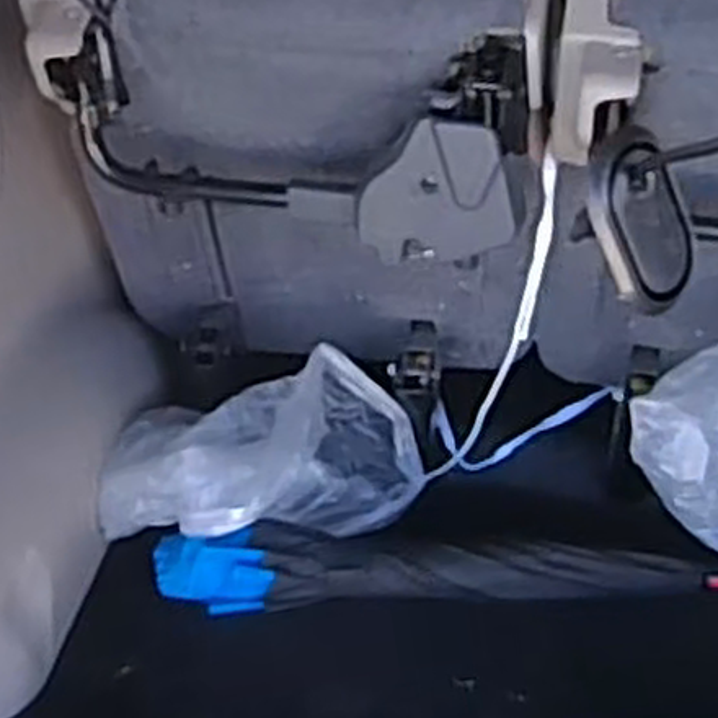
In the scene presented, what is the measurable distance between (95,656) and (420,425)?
0.455 meters

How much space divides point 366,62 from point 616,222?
83.0 cm

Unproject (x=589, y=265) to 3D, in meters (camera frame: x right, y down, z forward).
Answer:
(0.254, -0.100, 1.324)

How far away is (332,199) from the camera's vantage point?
1154mm

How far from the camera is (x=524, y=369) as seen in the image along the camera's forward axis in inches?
56.96

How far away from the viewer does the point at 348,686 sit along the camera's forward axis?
1.227 metres

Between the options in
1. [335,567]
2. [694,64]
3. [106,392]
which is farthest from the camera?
[106,392]

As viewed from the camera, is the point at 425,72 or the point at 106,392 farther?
the point at 106,392

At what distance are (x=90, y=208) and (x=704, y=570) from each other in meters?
0.793

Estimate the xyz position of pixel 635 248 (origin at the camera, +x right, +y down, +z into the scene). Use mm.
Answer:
(78, -30, 342)

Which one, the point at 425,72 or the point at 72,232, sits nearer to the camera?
the point at 425,72

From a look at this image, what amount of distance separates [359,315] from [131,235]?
0.279 m

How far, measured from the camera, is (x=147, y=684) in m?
1.215

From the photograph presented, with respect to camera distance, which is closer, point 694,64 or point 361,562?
point 694,64

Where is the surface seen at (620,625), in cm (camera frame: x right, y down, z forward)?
(27.1, 27.6, 120.5)

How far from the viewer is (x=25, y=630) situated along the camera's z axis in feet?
3.889

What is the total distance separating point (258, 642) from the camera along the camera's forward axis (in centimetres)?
126.7

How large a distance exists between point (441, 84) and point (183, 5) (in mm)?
246

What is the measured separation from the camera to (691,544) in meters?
1.309

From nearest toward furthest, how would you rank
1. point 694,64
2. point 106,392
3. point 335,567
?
point 694,64 → point 335,567 → point 106,392

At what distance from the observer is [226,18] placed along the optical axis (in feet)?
3.744

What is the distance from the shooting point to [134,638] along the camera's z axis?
4.109 ft

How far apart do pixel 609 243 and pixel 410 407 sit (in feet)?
3.494
